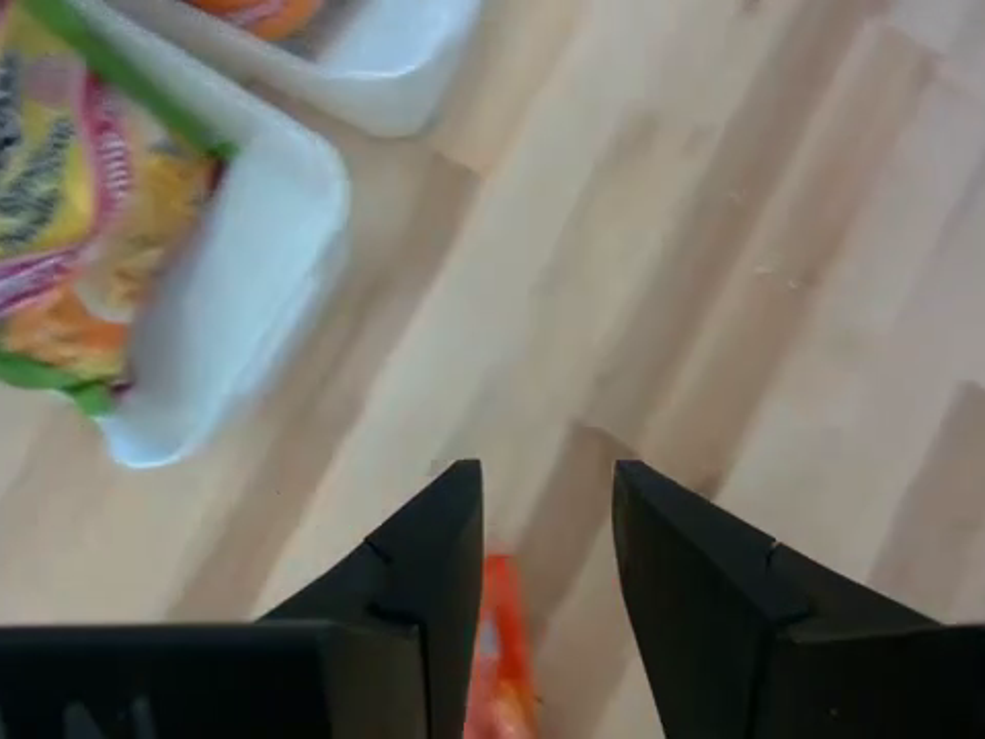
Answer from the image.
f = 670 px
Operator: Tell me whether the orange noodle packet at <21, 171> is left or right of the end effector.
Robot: left
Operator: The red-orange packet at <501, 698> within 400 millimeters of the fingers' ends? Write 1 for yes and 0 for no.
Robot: 1
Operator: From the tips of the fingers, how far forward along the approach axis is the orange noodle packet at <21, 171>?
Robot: 16.0 centimeters
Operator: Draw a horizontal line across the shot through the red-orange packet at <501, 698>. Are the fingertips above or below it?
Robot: above
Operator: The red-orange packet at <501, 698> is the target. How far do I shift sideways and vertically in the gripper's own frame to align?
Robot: left 0.4 centimeters; down 17.1 centimeters
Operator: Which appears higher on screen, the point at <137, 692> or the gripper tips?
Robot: the gripper tips
